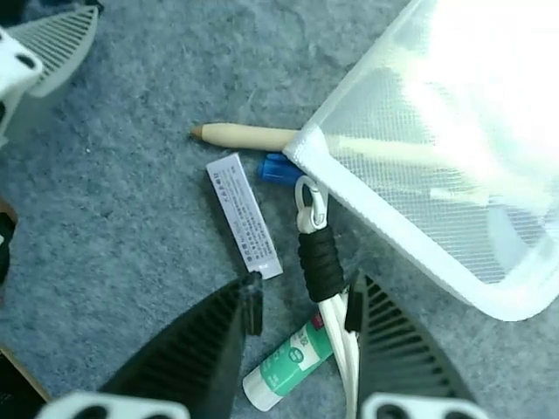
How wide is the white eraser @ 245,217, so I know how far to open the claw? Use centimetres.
The real-world width of the white eraser @ 245,217 is close to 1.6 centimetres.
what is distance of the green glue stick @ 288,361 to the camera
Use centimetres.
From the viewpoint of this photo, the green glue stick @ 288,361 is 19.1 centimetres away.
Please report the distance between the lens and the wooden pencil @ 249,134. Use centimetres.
Looking through the camera, the wooden pencil @ 249,134 is about 17.9 centimetres away.
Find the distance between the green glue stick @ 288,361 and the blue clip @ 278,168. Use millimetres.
As the crow flies, the green glue stick @ 288,361 to the blue clip @ 278,168 is 93 millimetres.
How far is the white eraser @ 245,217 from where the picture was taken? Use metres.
The white eraser @ 245,217 is at a depth of 0.179 metres.
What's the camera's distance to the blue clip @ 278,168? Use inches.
Measured from the camera, the blue clip @ 278,168 is 7.1 inches away.
